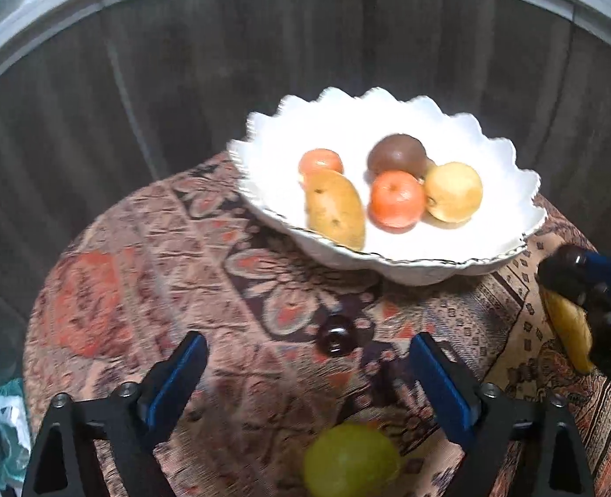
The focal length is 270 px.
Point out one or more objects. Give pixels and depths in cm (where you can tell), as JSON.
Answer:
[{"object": "green apple", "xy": [350, 464], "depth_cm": 8.8}, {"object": "banana", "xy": [570, 330]}, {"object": "bowl", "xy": [398, 115], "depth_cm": 29.9}]

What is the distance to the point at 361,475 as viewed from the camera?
8.5 cm

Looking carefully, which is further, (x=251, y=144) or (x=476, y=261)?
(x=251, y=144)

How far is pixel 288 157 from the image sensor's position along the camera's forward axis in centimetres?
26.4

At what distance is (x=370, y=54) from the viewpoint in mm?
427

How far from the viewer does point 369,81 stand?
0.470 meters

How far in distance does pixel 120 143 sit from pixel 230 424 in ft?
1.254

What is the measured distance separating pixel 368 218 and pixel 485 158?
0.532 ft

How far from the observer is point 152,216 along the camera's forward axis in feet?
0.857

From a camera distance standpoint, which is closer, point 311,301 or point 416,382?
point 416,382

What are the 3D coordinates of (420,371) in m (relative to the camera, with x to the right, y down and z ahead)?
(0.045, 0.048, 0.092)

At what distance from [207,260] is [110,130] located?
26.9cm

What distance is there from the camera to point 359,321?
178mm

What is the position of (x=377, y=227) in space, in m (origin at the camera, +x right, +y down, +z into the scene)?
(0.061, -0.018, 0.224)

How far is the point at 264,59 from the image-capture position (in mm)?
356

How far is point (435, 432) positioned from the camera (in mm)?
122

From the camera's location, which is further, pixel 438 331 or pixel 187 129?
pixel 187 129

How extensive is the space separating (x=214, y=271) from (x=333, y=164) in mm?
139
